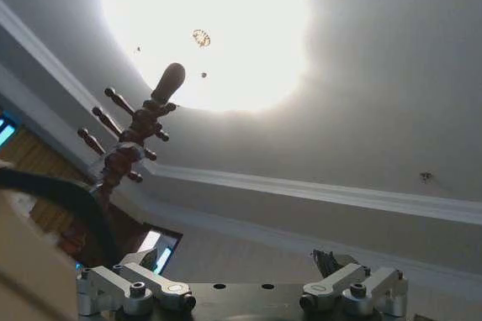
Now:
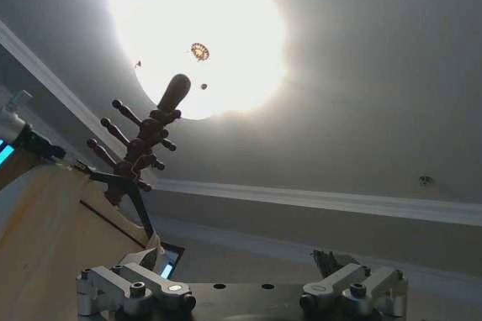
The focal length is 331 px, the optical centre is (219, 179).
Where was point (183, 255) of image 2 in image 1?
[182, 240]
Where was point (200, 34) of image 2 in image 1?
[202, 20]
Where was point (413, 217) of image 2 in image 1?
[411, 213]
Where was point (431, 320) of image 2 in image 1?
[424, 315]
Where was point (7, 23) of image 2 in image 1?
[5, 1]
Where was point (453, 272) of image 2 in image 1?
[449, 268]
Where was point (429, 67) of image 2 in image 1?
[435, 62]
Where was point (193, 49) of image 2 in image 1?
[195, 36]
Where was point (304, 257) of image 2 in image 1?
[301, 248]
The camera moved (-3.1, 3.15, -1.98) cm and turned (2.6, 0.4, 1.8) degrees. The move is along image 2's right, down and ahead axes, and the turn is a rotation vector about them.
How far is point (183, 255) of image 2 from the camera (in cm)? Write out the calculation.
Same point in image 1: (182, 240)
Lens distortion: small
With the camera's turn undone = (182, 240) rotated by (-2.6, -0.4, -1.8) degrees = (181, 257)
Parallax in x = 181 - 183 = -2 px, too small to triangulate
Depth ≈ 492.5 cm
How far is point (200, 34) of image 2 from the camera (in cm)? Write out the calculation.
Same point in image 1: (202, 20)
Lens distortion: small
With the camera's turn undone = (202, 20) rotated by (-2.6, -0.4, -1.8) degrees = (195, 39)
Parallax in x = 195 - 200 = -5 px, too small to triangulate
Depth ≈ 205.9 cm
